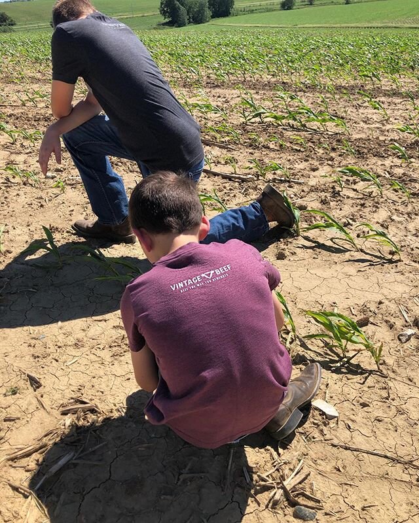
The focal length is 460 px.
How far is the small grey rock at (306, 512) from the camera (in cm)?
174.7
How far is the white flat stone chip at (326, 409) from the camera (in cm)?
217.2
